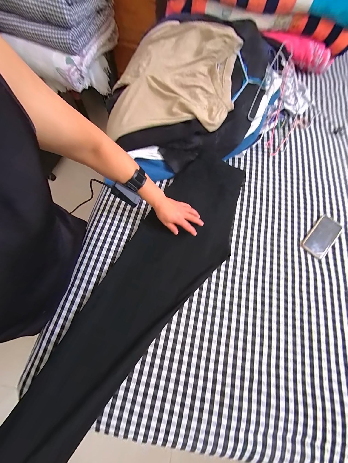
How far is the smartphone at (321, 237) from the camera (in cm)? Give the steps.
Opposite edges: (334, 220), (309, 253)
Real size parallel to the image plane ≈ 14.8 cm
Size in the image = √((334 − 309)² + (253 − 220)²) = 41 px
Focal length ≈ 170 px
Distance from the camera = focal length × real size ÷ size in the image = 170 × 14.8 ÷ 41 = 61.4 cm
